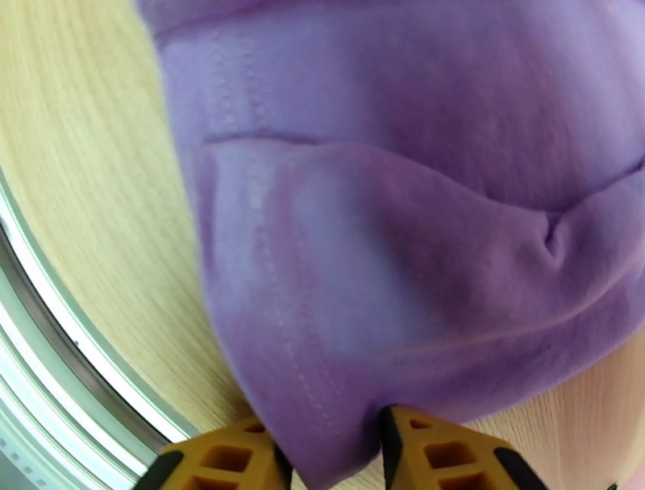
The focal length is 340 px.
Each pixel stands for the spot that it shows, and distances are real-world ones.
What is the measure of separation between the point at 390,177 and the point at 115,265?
6.7 cm

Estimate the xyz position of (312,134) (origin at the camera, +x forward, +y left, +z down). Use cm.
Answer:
(6.3, 0.4, -2.3)

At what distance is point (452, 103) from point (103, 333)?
4.11 inches

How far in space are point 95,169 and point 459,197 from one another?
0.084 meters

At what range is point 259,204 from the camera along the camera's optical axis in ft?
0.207

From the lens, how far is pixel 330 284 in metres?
0.070

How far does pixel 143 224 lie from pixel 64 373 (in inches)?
2.57

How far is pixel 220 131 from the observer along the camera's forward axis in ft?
0.200

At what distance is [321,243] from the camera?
6.8 centimetres

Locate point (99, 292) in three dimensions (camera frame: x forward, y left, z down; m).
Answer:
(0.071, 0.061, 0.010)

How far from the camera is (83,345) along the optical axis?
0.075 metres

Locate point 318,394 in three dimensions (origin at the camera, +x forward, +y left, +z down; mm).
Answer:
(73, 4, 32)

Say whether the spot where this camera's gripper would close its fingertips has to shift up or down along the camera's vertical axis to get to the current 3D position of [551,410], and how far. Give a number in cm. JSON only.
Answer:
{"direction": "down", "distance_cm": 1.8}

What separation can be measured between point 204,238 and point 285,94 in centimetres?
3.3

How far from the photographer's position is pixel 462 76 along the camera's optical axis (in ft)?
0.206

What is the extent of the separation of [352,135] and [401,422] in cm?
6.9

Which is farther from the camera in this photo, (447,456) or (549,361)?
(549,361)

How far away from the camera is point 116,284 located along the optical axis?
0.234 ft

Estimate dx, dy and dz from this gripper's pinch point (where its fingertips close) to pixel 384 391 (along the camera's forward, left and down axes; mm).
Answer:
(-8, -11, -14)

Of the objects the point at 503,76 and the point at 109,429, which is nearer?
the point at 503,76

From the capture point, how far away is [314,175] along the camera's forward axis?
0.208 ft

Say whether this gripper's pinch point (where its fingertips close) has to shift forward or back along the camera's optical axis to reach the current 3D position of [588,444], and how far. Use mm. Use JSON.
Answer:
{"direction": "forward", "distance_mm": 44}

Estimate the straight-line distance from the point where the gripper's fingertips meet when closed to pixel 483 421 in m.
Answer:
0.054

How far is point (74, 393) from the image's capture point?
0.080 metres
